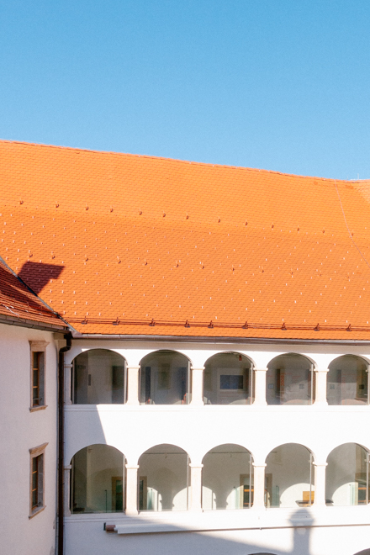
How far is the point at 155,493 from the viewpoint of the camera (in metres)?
17.9

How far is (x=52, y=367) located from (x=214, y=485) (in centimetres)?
572

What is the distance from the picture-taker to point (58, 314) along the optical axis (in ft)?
58.3

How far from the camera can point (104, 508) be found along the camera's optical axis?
17522 mm

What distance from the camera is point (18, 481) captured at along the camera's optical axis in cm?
1462

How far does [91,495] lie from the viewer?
18.0 meters

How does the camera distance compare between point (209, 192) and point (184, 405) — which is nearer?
point (184, 405)

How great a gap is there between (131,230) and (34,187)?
334cm

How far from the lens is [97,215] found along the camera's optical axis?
21466 millimetres

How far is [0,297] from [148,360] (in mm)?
5895

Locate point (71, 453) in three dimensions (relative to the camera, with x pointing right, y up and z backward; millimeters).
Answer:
(-2921, -4530, -17509)

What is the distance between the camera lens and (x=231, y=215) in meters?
22.6

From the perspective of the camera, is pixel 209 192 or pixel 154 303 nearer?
pixel 154 303

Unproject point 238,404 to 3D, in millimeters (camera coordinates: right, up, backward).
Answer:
(1430, -3423, -18189)

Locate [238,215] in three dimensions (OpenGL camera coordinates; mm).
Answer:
(1751, 1970, -22657)

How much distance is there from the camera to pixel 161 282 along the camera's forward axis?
19148 mm

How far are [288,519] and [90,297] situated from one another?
26.1 ft

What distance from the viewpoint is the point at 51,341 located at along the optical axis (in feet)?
56.7

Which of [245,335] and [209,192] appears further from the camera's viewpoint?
[209,192]

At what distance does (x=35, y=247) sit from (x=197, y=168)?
6.93m

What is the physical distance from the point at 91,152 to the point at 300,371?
997 cm
